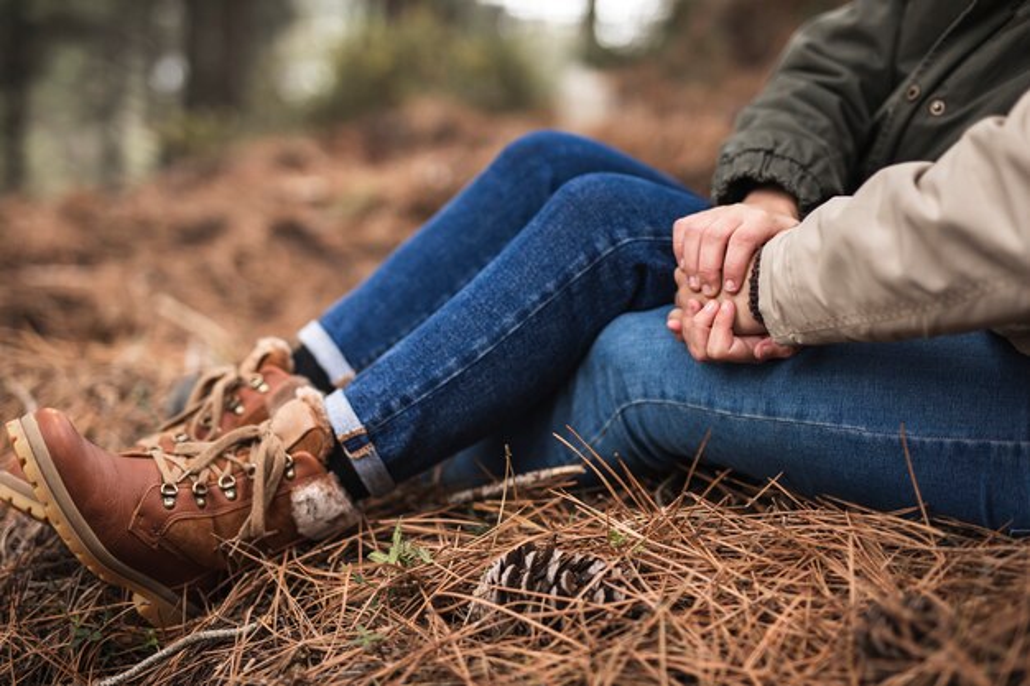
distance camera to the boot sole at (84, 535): 30 in.
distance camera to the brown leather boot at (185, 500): 32 in.
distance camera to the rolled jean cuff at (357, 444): 33 in.
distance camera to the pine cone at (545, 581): 28 in.
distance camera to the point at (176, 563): 32 in.
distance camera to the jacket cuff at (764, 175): 33 in.
